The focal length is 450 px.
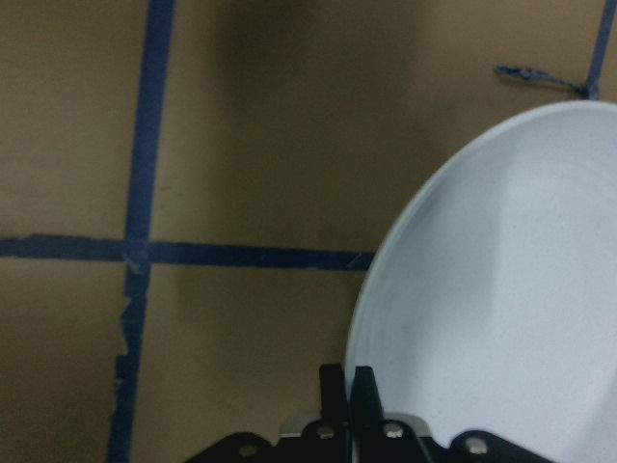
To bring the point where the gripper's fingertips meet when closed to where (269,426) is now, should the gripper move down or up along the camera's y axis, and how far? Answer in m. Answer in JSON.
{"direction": "down", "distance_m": 0.043}

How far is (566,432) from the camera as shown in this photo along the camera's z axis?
0.709ft

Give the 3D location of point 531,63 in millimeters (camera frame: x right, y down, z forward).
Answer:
(122, -94, 247)

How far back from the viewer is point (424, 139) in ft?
0.760

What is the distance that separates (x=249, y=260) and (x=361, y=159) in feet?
0.242

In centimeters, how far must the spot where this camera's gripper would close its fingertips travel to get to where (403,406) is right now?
4.3

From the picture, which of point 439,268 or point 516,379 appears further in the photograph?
point 516,379

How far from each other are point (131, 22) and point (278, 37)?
0.196 feet

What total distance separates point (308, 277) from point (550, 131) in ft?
0.406

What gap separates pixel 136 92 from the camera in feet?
0.591

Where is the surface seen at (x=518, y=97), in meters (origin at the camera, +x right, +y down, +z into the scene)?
(0.115, -0.075, 0.248)

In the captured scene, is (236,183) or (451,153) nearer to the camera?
(236,183)

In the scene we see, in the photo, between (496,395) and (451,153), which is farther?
(451,153)

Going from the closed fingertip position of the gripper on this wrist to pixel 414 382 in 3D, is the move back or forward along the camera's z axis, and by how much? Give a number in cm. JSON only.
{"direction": "forward", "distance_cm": 3.2}

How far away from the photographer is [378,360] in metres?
0.183

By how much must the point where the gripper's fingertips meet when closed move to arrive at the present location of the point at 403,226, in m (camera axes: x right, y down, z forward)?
(0.024, -0.060, 0.014)

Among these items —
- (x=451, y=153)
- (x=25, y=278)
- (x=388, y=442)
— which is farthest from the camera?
(x=451, y=153)

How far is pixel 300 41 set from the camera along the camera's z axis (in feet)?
0.654

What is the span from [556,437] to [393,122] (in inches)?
6.79

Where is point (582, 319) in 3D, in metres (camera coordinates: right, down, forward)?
(0.128, 0.041, 0.209)

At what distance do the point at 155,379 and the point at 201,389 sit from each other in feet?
0.074

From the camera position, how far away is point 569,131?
0.179m

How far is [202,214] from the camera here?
0.199 meters

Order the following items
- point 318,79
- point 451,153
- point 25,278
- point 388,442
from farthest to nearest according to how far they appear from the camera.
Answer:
1. point 451,153
2. point 318,79
3. point 25,278
4. point 388,442

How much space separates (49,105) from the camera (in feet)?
0.559

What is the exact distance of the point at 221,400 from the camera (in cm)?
22.0

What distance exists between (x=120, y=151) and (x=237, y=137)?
49 mm
